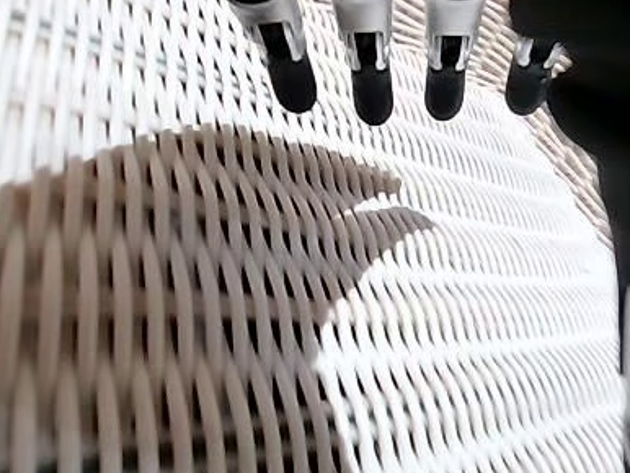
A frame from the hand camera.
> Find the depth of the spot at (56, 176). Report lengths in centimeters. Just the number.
11.5
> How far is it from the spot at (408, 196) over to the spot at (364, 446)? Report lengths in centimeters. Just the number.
9.8
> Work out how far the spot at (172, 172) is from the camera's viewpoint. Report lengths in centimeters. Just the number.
13.2
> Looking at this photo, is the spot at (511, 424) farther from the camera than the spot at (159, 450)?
Yes
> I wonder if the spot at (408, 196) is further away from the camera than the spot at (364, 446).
Yes
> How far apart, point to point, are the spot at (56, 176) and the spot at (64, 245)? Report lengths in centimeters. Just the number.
1.7
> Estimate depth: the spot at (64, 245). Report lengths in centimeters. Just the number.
10.6
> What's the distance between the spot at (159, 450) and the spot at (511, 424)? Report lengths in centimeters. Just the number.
9.7
